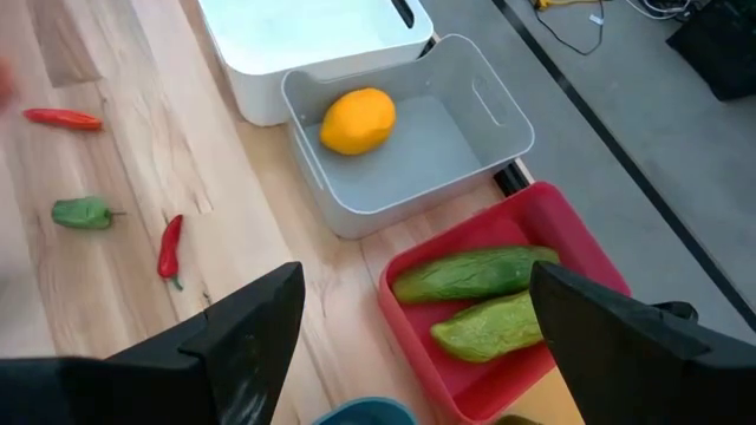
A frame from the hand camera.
1. If you compare how far the grey bin at (x=463, y=129) and the red basket at (x=534, y=218) are from the gripper's fingertips, which one is farther?
the grey bin
2. Toward which side of the frame must the red basket at (x=534, y=218) be moved to get to the red chili at (x=66, y=118)? Say left or right.
left
3. If the camera-carrying gripper advances 100 millimeters, do the fingertips travel past the point even with the red chili at (x=66, y=118)? (Y/N)
N
4. quick one: in the image, would the red chili at (x=66, y=118) go down or up to get to the red basket at (x=534, y=218)?
down
